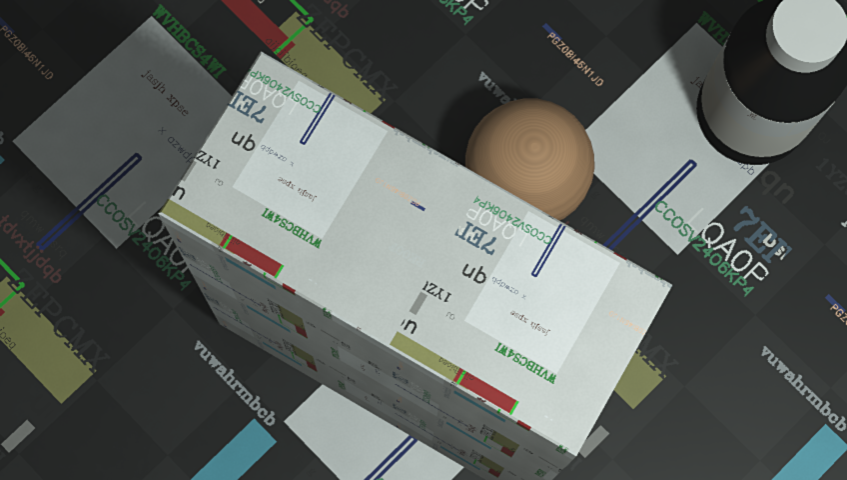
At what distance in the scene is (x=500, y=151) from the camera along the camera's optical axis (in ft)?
2.510

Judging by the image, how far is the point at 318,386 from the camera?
796 millimetres

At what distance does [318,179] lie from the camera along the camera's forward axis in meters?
0.593

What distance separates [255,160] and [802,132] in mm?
286

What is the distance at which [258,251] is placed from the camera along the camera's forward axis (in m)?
0.587

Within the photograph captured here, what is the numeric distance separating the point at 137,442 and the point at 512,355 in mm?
264

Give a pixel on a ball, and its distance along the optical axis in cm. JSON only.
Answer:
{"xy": [534, 154], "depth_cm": 76.1}

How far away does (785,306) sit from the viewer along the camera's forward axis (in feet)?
2.647

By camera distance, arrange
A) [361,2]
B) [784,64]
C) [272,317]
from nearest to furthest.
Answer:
[272,317] < [784,64] < [361,2]

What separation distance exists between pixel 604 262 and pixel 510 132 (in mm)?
187

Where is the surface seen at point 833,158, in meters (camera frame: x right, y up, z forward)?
(0.187, 0.037, 0.822)

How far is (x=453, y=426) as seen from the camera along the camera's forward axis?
0.677 meters

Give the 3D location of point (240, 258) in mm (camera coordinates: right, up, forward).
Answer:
(-60, -6, 587)

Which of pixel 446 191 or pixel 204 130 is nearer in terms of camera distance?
pixel 446 191

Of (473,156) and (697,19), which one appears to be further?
(697,19)

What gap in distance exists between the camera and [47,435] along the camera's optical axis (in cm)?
78.9

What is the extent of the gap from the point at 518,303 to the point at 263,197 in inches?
3.57

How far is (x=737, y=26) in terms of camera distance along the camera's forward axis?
0.748 m
